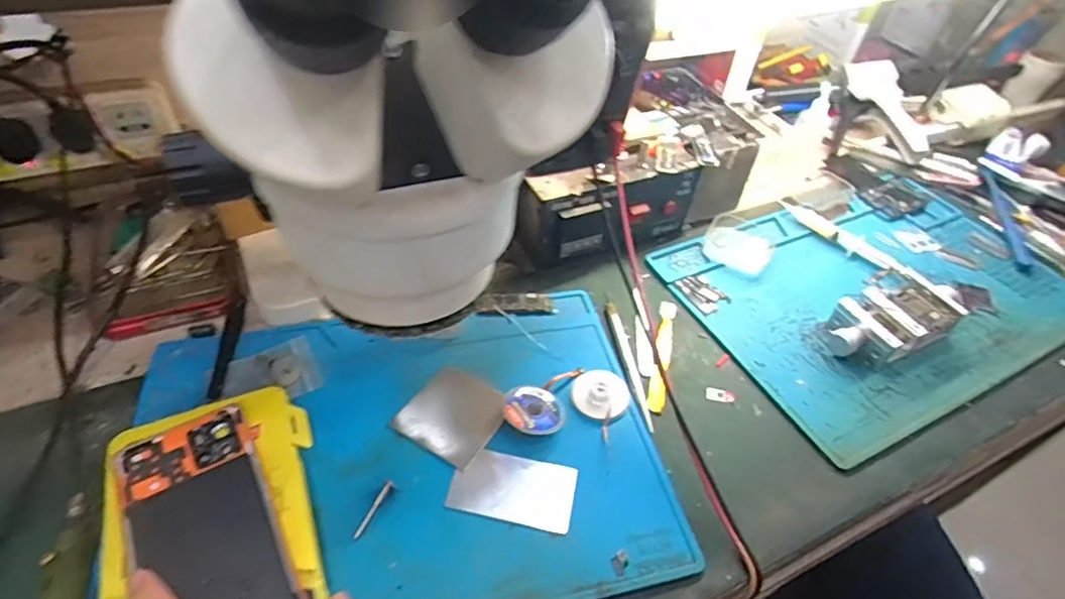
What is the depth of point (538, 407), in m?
0.408
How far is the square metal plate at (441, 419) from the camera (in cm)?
41.7
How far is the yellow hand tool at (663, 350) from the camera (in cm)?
47.4
